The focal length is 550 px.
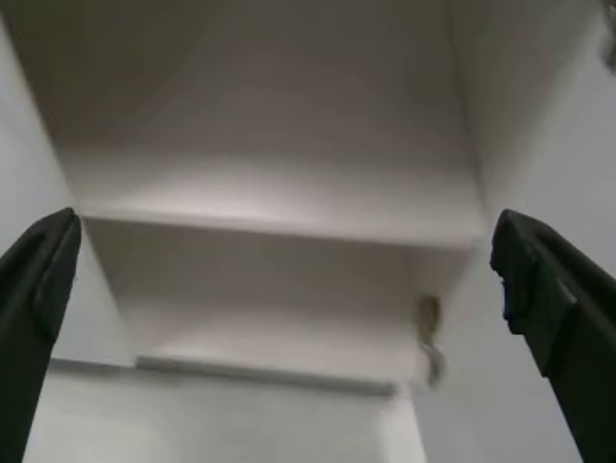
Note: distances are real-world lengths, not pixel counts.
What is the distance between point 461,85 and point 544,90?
0.224m

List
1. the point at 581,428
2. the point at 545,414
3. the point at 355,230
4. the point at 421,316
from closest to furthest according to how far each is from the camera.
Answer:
the point at 581,428
the point at 545,414
the point at 355,230
the point at 421,316

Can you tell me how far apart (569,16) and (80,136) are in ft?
1.436

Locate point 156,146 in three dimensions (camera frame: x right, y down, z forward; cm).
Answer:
(-15.5, -8.6, 54.6)

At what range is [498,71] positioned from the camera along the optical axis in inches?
19.39

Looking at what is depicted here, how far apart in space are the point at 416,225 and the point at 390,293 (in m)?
0.273

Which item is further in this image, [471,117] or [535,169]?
[471,117]

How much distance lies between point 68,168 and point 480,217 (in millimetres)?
387

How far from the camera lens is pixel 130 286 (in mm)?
745

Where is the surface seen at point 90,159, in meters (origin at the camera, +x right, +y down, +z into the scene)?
(-0.216, -0.071, 0.525)

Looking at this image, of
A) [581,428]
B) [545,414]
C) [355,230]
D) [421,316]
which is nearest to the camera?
[581,428]

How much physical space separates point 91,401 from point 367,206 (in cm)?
51.1

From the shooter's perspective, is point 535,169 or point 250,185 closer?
point 535,169

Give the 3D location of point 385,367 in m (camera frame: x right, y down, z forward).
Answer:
(0.094, 0.170, 0.696)

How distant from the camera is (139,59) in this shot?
0.624 metres

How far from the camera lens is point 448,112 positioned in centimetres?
59.6

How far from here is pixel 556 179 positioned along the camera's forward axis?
0.377 meters

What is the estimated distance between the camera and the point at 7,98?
1.205ft

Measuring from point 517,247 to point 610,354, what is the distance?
3.4 centimetres

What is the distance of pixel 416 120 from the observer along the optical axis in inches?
23.03

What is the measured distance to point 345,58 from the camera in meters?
0.652

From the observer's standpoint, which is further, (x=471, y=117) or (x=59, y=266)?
(x=471, y=117)

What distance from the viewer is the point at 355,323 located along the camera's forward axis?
2.376 ft
